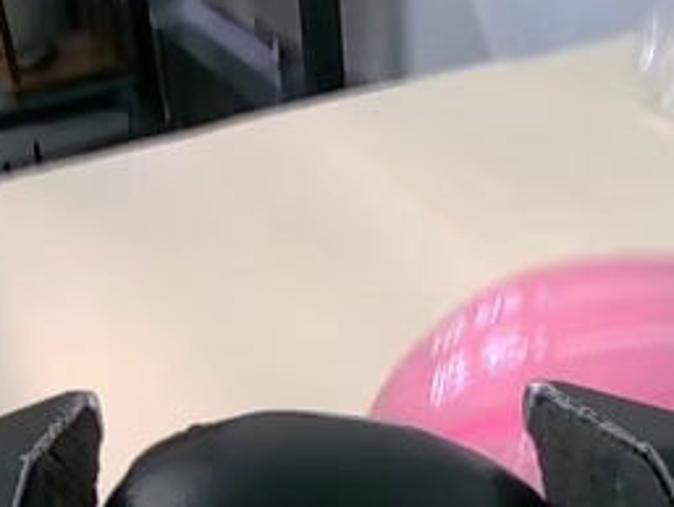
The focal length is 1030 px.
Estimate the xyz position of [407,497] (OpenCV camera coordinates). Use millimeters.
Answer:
(6, 20, 83)

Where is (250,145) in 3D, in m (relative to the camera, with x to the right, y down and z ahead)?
(-0.070, -0.083, 0.823)

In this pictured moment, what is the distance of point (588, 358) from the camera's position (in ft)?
0.918

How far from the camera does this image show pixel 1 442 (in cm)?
7.6

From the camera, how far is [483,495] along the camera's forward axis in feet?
0.285

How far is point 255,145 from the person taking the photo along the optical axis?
0.822m

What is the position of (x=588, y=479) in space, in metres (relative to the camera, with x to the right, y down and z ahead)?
(0.020, 0.019, 0.085)

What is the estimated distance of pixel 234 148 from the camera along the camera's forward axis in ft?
2.688

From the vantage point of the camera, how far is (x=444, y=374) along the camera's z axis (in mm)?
302

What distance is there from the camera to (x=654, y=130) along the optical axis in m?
0.785

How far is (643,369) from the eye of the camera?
273 mm

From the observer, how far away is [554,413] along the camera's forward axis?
0.303ft
